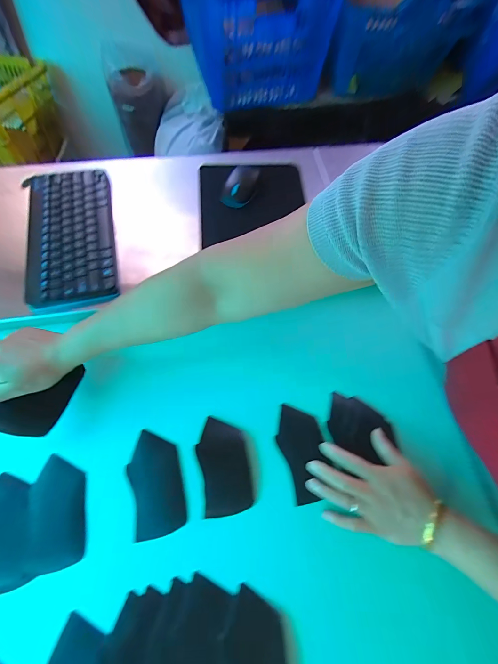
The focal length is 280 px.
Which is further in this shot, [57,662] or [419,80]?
[419,80]

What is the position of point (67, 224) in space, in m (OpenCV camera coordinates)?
(-0.315, -0.186, 0.492)

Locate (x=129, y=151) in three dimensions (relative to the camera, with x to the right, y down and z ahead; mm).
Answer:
(-632, -952, 1498)

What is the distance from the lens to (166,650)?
31.7 centimetres

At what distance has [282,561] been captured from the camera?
366 millimetres

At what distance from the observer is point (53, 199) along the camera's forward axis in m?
0.513

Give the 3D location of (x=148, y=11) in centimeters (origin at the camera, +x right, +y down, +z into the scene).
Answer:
(-35.9, -114.1, 101.1)

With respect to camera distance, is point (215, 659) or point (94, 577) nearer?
point (215, 659)

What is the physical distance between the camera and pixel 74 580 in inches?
13.56

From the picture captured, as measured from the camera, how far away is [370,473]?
14.96 inches

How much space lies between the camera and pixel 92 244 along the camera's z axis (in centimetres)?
48.5

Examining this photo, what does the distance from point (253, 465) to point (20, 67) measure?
1.751 metres

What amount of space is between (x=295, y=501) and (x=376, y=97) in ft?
3.866

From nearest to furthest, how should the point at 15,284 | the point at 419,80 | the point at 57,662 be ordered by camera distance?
the point at 57,662
the point at 15,284
the point at 419,80

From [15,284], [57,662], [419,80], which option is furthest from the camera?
[419,80]

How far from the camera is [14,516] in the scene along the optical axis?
36.6cm

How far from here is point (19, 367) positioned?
33.2 centimetres

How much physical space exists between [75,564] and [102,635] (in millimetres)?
80

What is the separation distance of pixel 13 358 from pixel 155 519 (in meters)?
0.266

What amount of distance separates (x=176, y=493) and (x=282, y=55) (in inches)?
42.48

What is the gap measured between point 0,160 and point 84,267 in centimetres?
104.2

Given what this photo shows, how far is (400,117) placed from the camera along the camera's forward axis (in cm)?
99.8
